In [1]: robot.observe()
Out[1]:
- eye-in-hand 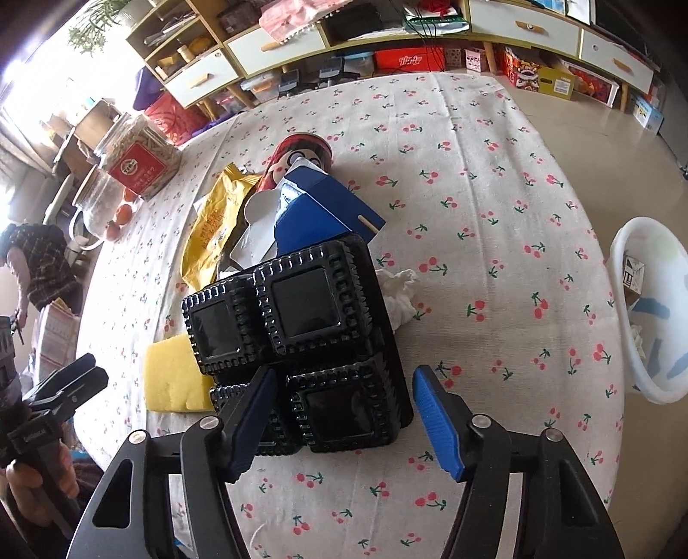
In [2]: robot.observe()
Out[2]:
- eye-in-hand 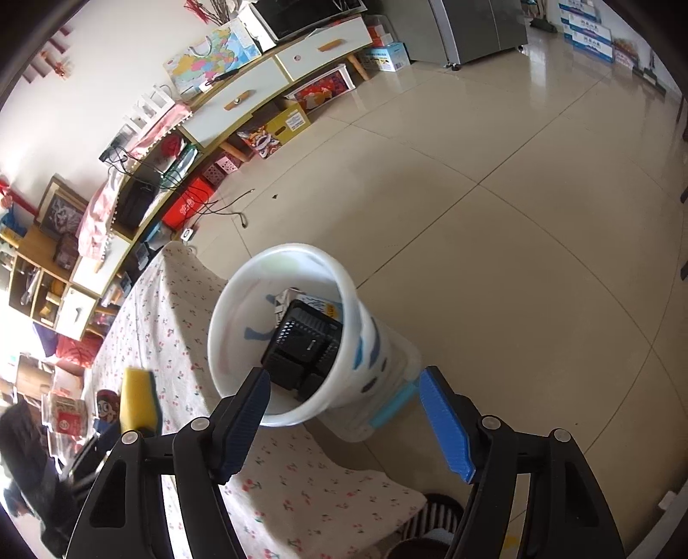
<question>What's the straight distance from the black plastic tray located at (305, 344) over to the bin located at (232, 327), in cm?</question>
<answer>Approximately 10.0 centimeters</answer>
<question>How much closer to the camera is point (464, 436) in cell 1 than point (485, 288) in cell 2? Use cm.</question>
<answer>41.5 centimeters</answer>
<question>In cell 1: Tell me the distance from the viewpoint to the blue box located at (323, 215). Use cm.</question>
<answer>Approximately 14.0 centimeters</answer>
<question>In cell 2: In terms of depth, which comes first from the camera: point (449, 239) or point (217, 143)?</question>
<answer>Point (449, 239)</answer>
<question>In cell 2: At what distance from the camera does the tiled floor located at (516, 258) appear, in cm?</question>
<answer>Approximately 47.2 centimeters</answer>
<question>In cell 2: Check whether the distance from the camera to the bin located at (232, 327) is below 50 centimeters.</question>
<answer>Yep</answer>
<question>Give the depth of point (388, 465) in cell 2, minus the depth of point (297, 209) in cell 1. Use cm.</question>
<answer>28.7 centimeters</answer>
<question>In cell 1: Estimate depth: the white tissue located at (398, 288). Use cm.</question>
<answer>Approximately 15.5 centimeters</answer>
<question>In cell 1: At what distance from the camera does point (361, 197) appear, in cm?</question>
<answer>Approximately 20.4 centimeters</answer>
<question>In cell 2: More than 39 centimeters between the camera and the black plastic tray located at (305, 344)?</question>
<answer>Nope</answer>
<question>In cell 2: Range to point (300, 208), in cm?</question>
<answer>Approximately 77.1 centimeters</answer>
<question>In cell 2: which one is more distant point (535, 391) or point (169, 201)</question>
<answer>Point (169, 201)</answer>
